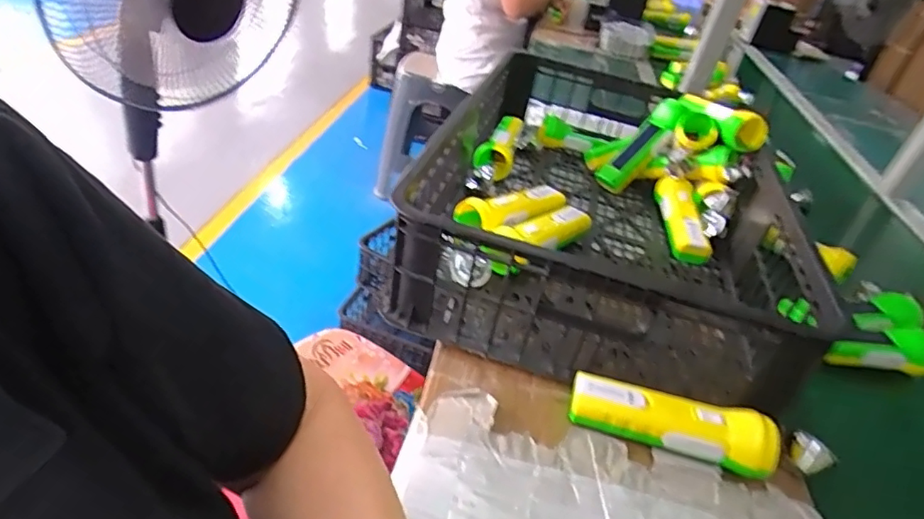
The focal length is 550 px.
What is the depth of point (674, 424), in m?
0.45
